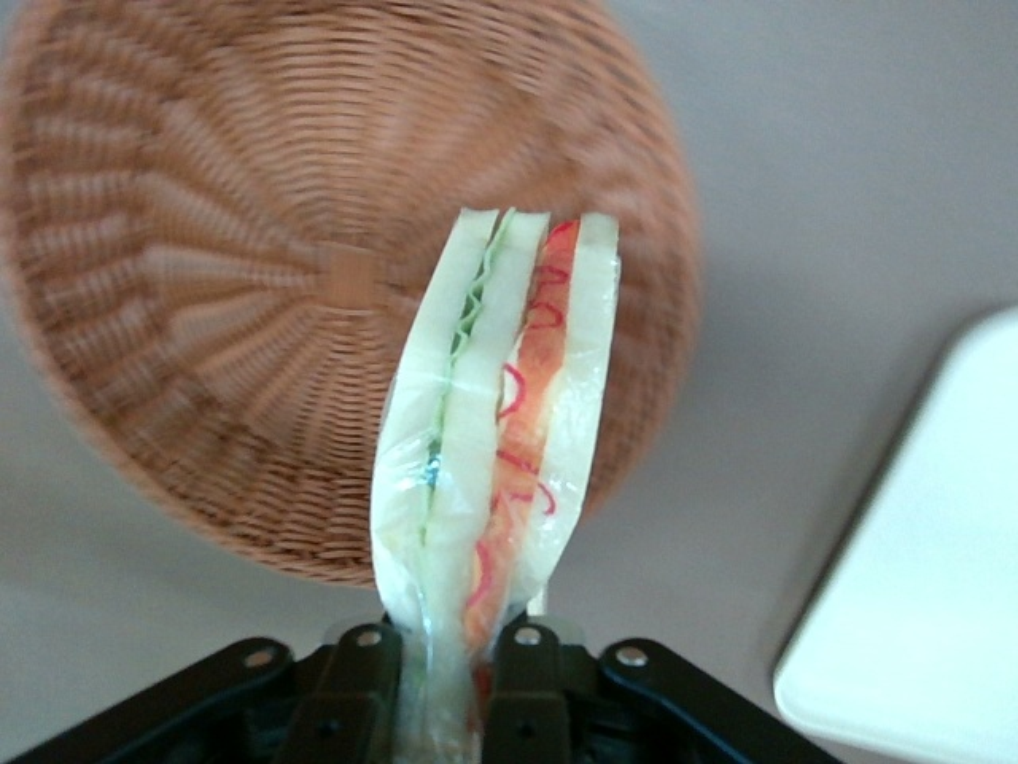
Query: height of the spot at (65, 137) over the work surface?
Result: 3.9 centimetres
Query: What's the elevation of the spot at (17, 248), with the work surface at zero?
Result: 5.2 centimetres
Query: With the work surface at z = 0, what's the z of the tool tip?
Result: 16.3 centimetres
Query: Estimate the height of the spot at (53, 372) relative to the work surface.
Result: 5.3 centimetres
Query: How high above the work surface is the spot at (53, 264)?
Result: 4.3 centimetres
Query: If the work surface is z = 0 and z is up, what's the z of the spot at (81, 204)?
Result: 3.2 centimetres
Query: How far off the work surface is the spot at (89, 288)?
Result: 3.2 centimetres
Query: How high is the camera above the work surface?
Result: 29.3 centimetres
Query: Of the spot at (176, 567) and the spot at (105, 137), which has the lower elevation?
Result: The spot at (176, 567)
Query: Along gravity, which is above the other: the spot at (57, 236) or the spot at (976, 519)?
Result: The spot at (57, 236)
